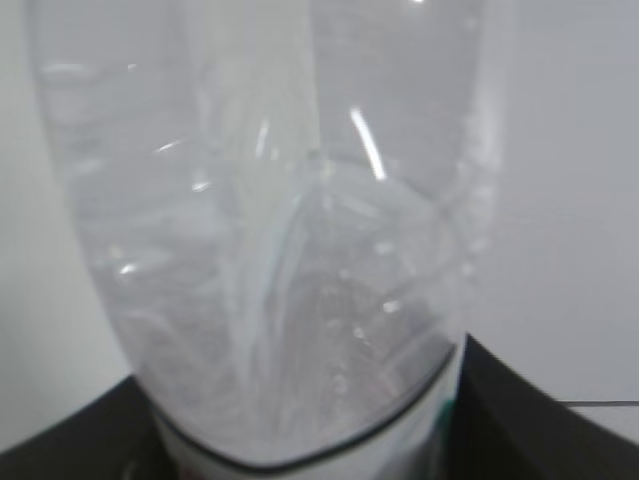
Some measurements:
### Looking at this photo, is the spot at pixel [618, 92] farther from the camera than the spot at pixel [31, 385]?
Yep

